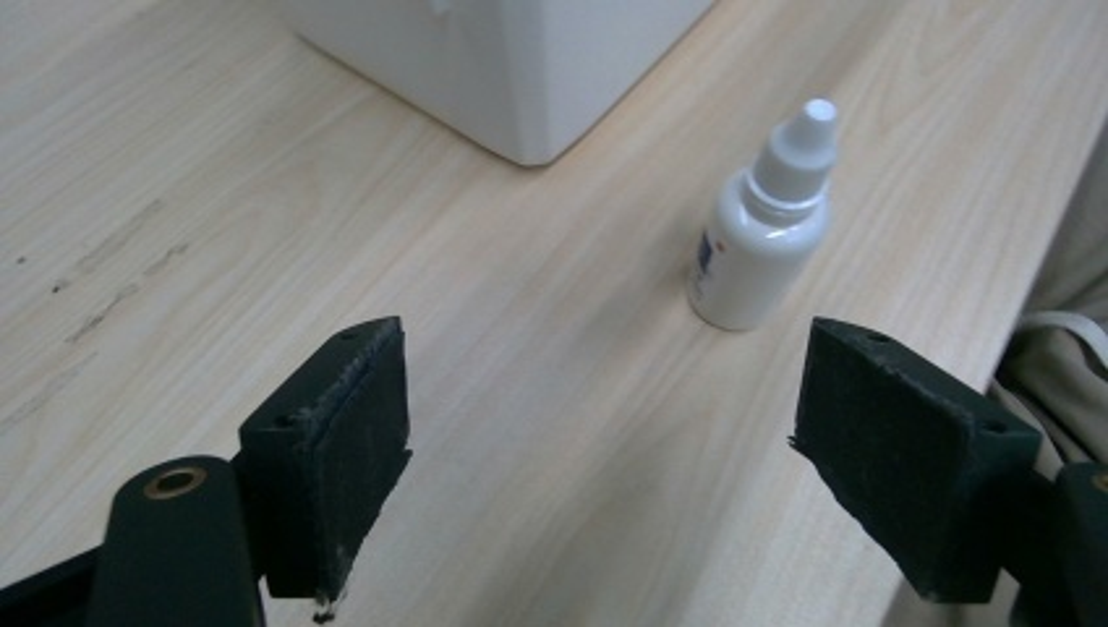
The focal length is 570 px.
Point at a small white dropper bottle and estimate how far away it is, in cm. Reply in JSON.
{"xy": [761, 236], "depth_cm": 14.8}
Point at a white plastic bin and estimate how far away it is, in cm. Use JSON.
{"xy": [523, 79], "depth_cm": 17.8}
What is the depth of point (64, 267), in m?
0.217
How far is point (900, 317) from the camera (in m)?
0.193
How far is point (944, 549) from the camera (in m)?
0.068
